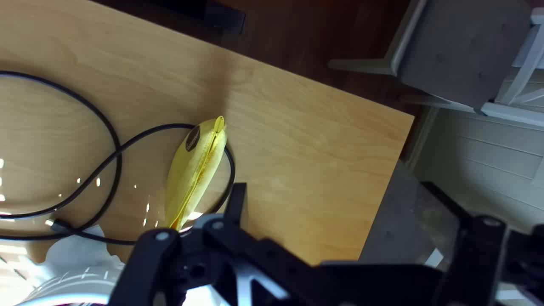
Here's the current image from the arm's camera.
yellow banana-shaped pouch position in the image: column 180, row 172
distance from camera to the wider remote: Not visible.
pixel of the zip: column 201, row 172
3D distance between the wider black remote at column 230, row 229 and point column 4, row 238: Can't see any wider black remote.
